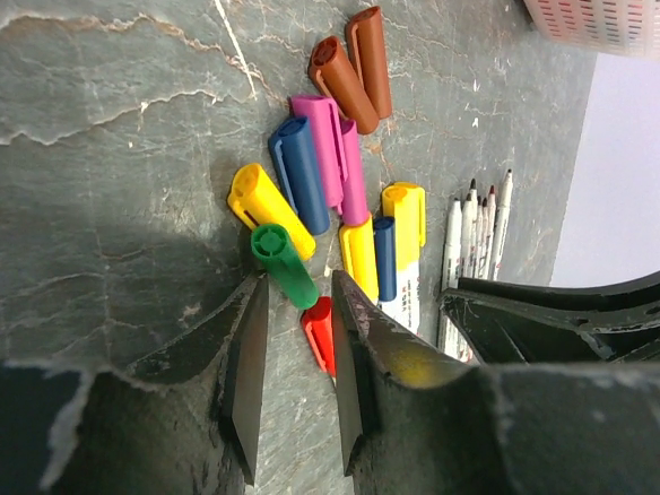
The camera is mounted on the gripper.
Can you tell which is nearer the fingertips, the brown-ended pen at (332,74) or the green pen cap at (271,245)?
green pen cap
For the red cap at (317,319), what's the left/right correction for the gripper in mm? No need to be exact.
7 right
